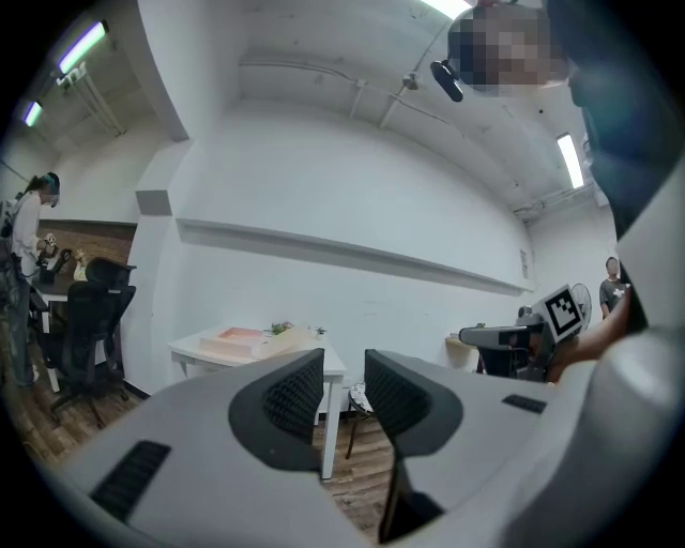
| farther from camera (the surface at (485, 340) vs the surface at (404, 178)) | the surface at (404, 178) |
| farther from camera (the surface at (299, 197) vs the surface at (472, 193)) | the surface at (472, 193) |
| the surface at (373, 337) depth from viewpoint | 132 centimeters |
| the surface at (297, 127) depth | 125 centimeters |
